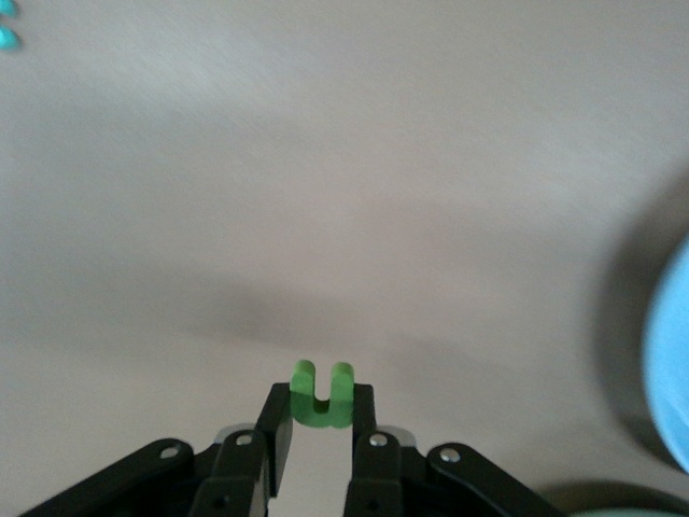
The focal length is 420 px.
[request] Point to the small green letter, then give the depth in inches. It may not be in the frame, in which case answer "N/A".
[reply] (341, 407), 5.9 inches
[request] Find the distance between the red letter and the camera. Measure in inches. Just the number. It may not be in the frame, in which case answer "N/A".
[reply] N/A
